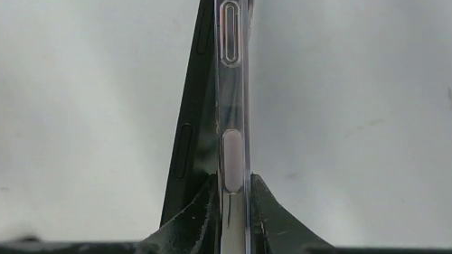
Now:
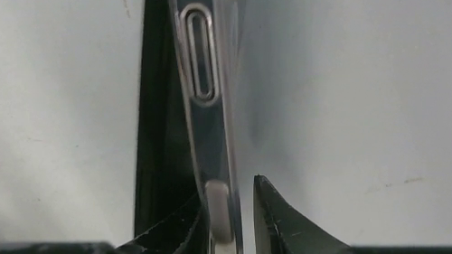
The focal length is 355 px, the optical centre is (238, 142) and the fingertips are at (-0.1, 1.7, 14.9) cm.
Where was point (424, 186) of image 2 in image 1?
[385, 125]
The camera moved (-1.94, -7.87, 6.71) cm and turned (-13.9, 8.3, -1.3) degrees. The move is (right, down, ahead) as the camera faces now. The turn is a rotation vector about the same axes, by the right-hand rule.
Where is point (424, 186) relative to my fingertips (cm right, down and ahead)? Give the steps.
Match in image 1: (385, 125)
Lens distortion: small
With the camera's turn undone = (385, 125) rotated by (13.9, -8.3, 1.3) degrees = (333, 42)
Parallax in y = 42 - 186 = -144 px
Pixels from centre = 42 - 142 = -100 px
Depth = (focal length · move down - pixels from centre · move ahead) / parallax = (355 · (-7.87) - (-100) · 6.71) / (-144) = (-2793.85 - (-671)) / (-144) = -2122.85 / (-144) = 14.7 cm
Right of the camera = (x - centre x) · depth / focal length = (424 - 238) · 14.7 / 355 = 7.7 cm
Down from the camera = (y - centre y) · depth / focal length = (186 - 142) · 14.7 / 355 = 1.8 cm
Offset = (right, down, depth) - fingertips = (7.7, 1.8, 14.7) - (-0.1, 1.7, 14.9) = (7.8, 0.1, -0.2) cm
Between the fingers? no
